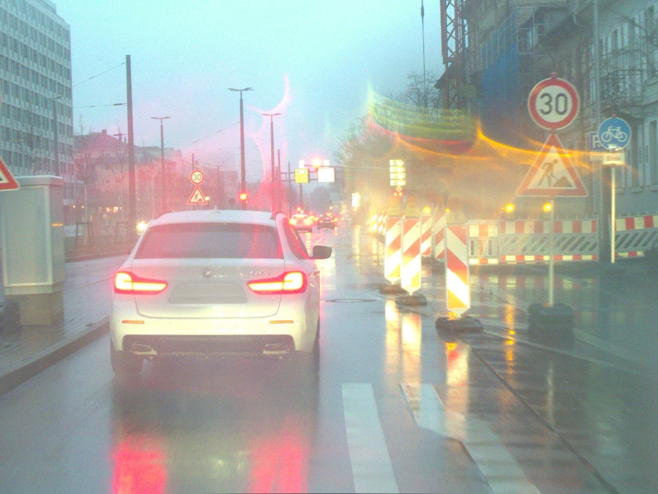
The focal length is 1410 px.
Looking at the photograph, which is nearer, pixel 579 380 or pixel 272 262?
pixel 272 262

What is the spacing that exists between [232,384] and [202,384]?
235 mm

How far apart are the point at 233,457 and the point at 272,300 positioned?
4.13 feet

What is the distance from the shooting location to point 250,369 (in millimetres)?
11160

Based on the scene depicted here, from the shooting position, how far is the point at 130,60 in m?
16.0

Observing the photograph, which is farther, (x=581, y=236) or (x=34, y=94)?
(x=581, y=236)

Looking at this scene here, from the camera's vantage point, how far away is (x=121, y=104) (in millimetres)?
16029

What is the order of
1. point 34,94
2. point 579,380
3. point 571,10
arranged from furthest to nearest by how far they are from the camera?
point 579,380 → point 571,10 → point 34,94

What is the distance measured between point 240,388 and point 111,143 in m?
5.64

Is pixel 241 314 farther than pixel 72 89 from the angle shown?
No

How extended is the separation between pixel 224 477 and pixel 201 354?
3.19ft

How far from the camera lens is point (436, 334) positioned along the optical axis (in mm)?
17061

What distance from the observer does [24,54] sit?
15.7m

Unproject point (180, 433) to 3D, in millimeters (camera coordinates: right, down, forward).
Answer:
(-1167, 1454, 11060)

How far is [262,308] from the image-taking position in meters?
11.1

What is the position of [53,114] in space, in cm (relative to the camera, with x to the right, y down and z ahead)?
(-310, -148, 1584)

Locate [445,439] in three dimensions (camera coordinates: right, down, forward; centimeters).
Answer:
(141, 232, 1714)

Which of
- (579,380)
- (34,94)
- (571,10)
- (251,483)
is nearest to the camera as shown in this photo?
(251,483)

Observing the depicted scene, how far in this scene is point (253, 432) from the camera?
1105cm

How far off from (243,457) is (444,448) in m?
6.34

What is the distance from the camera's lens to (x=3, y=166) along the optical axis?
51.7 feet

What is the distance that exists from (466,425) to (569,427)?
896 centimetres

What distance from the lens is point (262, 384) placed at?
11.1m
